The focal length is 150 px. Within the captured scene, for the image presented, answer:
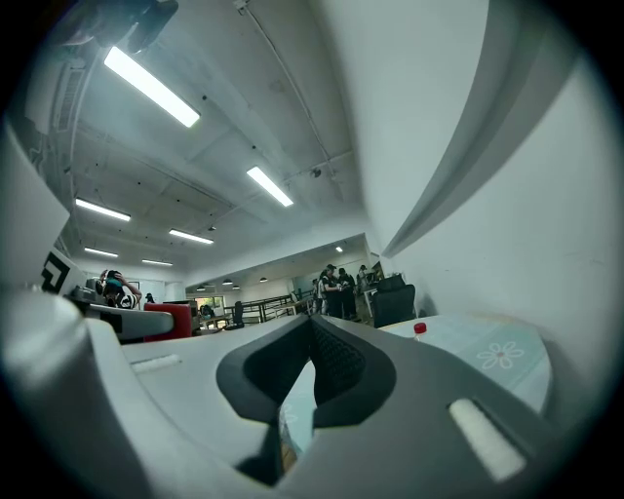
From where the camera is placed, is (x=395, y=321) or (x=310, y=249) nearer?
(x=395, y=321)

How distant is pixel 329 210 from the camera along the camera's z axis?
407.8cm

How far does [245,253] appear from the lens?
4794 millimetres

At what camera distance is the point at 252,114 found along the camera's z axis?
1.486 m

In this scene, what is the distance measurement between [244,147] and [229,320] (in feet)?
16.069

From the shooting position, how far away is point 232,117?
144.3 centimetres

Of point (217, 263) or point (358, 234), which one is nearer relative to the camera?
point (358, 234)

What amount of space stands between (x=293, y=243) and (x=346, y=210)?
1757mm

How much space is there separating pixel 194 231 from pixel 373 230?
5765mm

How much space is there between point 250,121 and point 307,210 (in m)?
2.804

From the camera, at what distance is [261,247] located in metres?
4.605

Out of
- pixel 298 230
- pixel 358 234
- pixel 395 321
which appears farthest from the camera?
pixel 298 230

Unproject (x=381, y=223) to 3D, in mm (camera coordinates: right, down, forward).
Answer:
(1072, -342, 2148)

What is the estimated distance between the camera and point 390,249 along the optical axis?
2488 millimetres

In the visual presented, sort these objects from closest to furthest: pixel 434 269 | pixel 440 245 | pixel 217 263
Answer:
1. pixel 440 245
2. pixel 434 269
3. pixel 217 263

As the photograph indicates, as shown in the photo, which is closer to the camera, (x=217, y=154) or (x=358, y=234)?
(x=217, y=154)

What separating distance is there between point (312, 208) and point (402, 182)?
10.861ft

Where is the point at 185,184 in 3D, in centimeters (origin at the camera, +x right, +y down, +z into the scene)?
(-266.0, -128.4, 239.9)

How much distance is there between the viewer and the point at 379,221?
7.446ft

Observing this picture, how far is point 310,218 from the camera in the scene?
421.9 cm

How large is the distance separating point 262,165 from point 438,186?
9.193ft

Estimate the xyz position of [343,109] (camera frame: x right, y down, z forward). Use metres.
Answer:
(0.417, -1.821, 1.531)

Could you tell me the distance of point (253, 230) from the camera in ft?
15.808
